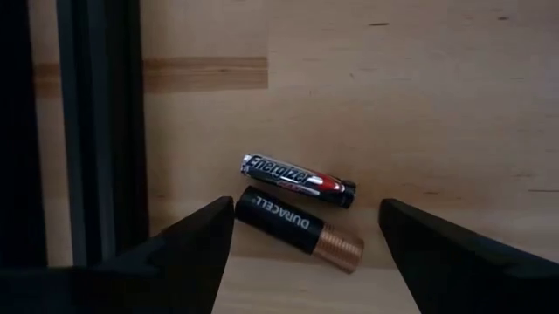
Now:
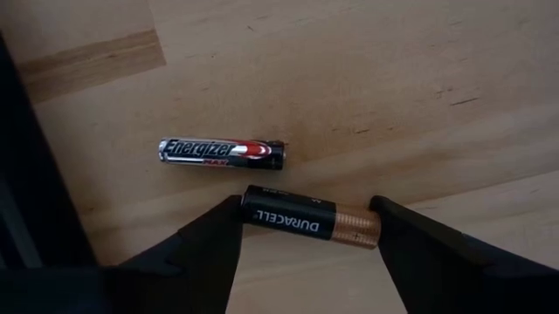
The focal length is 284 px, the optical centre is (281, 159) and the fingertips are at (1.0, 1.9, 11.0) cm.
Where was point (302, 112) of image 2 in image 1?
[377, 161]
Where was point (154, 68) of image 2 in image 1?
[256, 89]
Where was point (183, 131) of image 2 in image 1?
[266, 150]
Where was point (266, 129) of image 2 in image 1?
[342, 168]
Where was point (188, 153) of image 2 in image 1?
[268, 171]
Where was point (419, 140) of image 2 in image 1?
[485, 216]
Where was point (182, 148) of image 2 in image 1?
[264, 166]
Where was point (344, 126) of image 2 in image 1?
[415, 183]
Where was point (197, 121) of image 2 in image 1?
[281, 145]
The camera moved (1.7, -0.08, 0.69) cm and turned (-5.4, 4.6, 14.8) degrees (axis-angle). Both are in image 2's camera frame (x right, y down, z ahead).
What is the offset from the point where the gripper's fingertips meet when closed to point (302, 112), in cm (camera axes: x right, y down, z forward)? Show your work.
In image 1: (377, 161)
Lens distortion: small
Corrected for the turn = (377, 161) rotated by (5.4, -4.6, -14.8) degrees = (347, 113)
Shift in x = 347 − 302 = 45 px
Pixels from centre = 347 − 281 = 66 px
Depth = (focal length × move right − pixels from centre × move ahead) / shift = (284 × 1.7 − 66 × 0.69) / 45 = (482.8 − 45.54) / 45 = 437.26 / 45 = 9.7 cm
Right of the camera = (x − centre x) × depth / focal length = (302 − 281) × 9.7 / 284 = 0.7 cm
Down from the camera = (y − centre y) × depth / focal length = (112 − 159) × 9.7 / 284 = -1.6 cm
From the fingertips = (right, down, depth) − fingertips = (0.7, -1.6, 9.7) − (1.0, 1.9, 11.0) = (-0.3, -3.5, -1.3) cm
Would the fingertips close on that exact spot? no
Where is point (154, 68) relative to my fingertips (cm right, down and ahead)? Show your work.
In image 1: (256, 89)
Lens distortion: small
Corrected for the turn = (256, 89) rotated by (5.4, -4.6, -14.8) degrees = (211, 71)
Shift in x = 211 − 154 = 57 px
Pixels from centre = 211 − 281 = -70 px
Depth = (focal length × move right − pixels from centre × move ahead) / shift = (284 × 1.7 − (-70) × 0.69) / 57 = (482.8 − (-48.3)) / 57 = 531.1 / 57 = 9.3 cm
Right of the camera = (x − centre x) × depth / focal length = (154 − 281) × 9.3 / 284 = -4.2 cm
Down from the camera = (y − centre y) × depth / focal length = (68 − 159) × 9.3 / 284 = -3.0 cm
From the fingertips = (right, down, depth) − fingertips = (-4.2, -3.0, 9.3) − (1.0, 1.9, 11.0) = (-5.2, -4.9, -1.7) cm
Would the fingertips close on that exact spot? no
